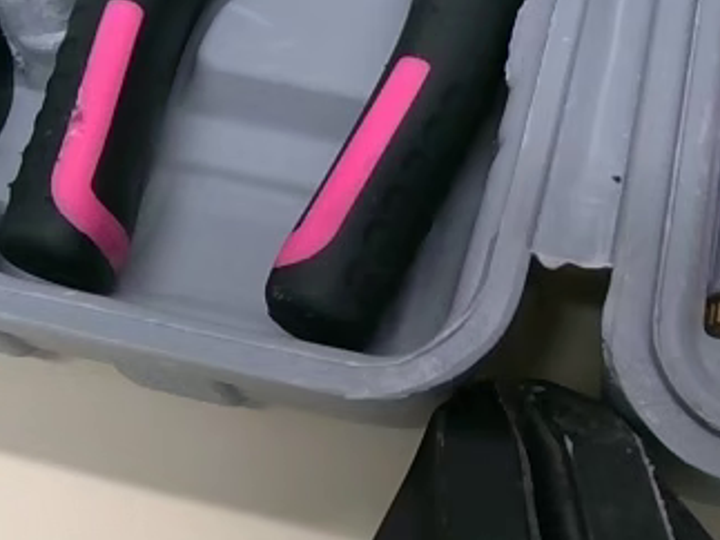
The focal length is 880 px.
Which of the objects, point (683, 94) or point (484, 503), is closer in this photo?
point (484, 503)

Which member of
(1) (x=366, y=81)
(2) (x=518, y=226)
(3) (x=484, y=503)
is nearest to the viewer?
(3) (x=484, y=503)

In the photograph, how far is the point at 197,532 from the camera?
0.098m

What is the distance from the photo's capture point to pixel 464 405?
84 millimetres

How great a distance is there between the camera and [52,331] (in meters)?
0.089

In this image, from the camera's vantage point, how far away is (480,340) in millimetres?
80

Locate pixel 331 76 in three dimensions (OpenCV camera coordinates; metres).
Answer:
(-0.003, -0.024, 0.111)

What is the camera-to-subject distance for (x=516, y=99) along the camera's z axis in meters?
0.097

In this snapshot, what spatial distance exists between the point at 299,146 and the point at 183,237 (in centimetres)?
1.8

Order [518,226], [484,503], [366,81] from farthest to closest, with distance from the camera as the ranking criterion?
[366,81]
[518,226]
[484,503]

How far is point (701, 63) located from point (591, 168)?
0.72 inches

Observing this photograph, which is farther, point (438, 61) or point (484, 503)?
point (438, 61)

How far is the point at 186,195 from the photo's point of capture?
107 mm

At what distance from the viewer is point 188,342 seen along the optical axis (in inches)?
3.43

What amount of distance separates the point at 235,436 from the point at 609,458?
4.6 centimetres

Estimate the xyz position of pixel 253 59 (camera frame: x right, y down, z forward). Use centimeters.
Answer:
(-1.3, -2.6, 11.3)

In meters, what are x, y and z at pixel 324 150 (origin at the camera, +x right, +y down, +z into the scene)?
(-0.004, -0.014, 0.108)

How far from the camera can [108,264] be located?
0.101 meters

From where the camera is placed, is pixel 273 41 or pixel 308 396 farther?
pixel 273 41

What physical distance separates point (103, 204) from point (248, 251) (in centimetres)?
1.7

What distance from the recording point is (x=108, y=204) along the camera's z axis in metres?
0.101

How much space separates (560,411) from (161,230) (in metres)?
0.052

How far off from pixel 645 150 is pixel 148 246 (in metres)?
0.057
